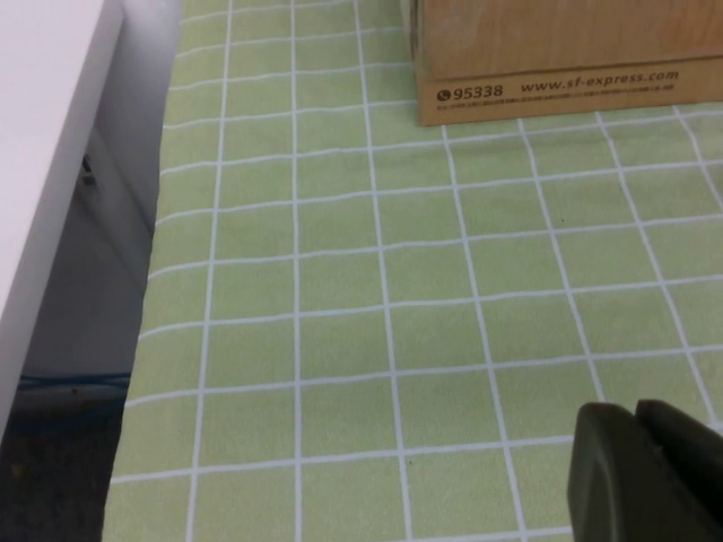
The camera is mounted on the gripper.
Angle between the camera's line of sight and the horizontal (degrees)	53°
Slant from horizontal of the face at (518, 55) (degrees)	89°
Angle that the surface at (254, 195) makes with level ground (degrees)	0°
